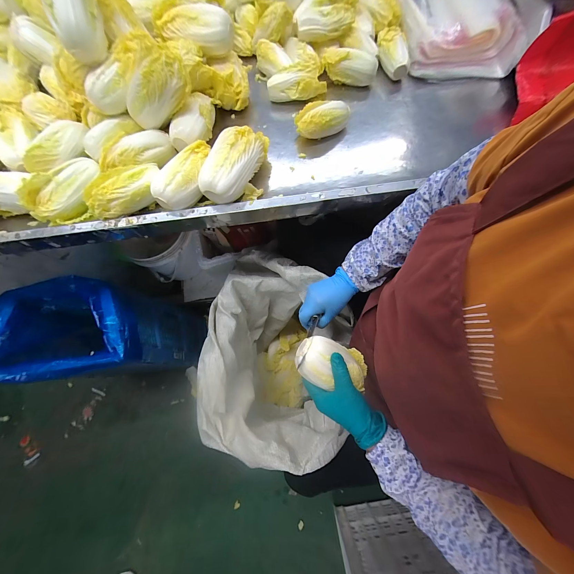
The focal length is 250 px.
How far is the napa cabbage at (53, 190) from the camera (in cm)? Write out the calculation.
Edge pixels: (20, 200), (98, 165)
True size ≈ 16.0 cm
Size in pixels = √((98 - 20)² + (200 - 165)²) = 85 px
Distance from the camera = focal length × true size / size in pixels = 250 × 16.0 / 85 = 47.1 cm
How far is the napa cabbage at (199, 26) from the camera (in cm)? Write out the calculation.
Edge pixels: (161, 16), (233, 48)
True size ≈ 15.1 cm
Size in pixels = √((233 - 161)² + (48 - 16)²) = 79 px
Distance from the camera = focal length × true size / size in pixels = 250 × 15.1 / 79 = 47.8 cm
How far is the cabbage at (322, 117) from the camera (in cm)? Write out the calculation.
Edge pixels: (294, 119), (348, 119)
True size ≈ 11.0 cm
Size in pixels = 348 - 294 = 54 px
Distance from the camera = focal length × true size / size in pixels = 250 × 11.0 / 54 = 50.9 cm
